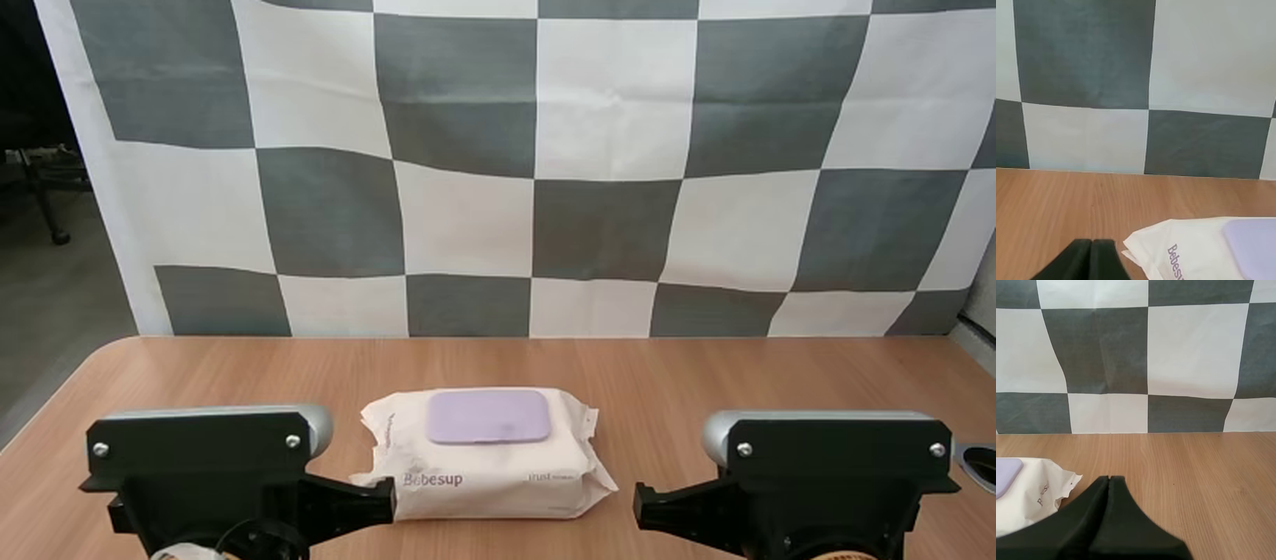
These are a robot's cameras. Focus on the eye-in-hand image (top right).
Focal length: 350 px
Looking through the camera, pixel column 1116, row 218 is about 35.3 cm away.
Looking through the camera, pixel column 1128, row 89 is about 42.0 cm away.
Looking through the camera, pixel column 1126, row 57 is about 40.4 cm away.
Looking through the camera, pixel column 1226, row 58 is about 40.1 cm away.
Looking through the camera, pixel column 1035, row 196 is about 38.0 cm away.
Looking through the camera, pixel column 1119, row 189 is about 40.3 cm away.
